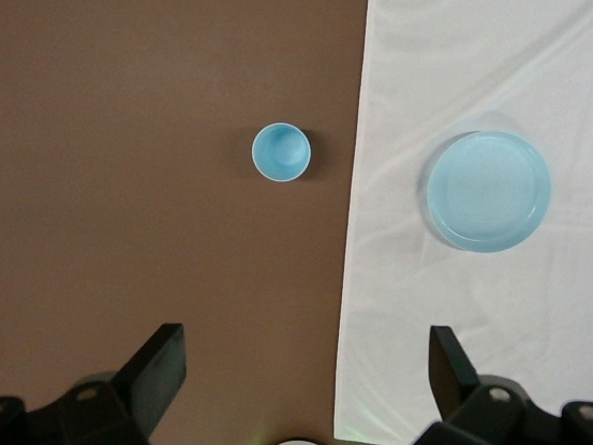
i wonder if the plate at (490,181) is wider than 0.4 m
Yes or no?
no
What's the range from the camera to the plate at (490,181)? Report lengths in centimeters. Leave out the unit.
62.4
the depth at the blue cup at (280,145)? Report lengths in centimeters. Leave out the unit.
61.9
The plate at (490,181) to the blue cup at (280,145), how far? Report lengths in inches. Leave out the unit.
12.6
